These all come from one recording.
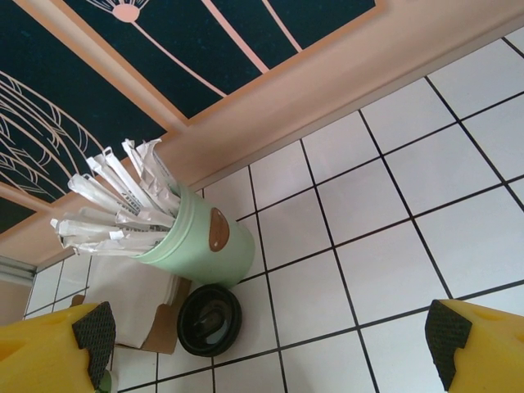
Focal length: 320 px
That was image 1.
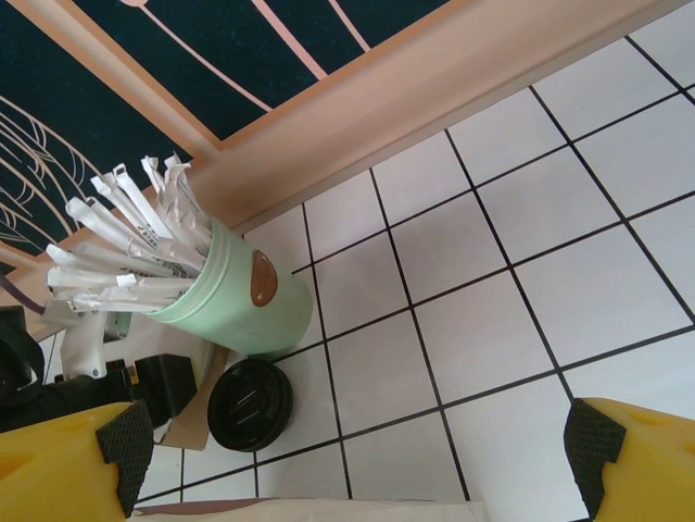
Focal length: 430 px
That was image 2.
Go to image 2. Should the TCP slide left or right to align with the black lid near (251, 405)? Left
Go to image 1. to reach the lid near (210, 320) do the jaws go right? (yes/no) No
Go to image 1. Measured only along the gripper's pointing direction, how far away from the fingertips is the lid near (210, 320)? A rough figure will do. 25 cm
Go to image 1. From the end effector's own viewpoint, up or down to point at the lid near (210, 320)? Down
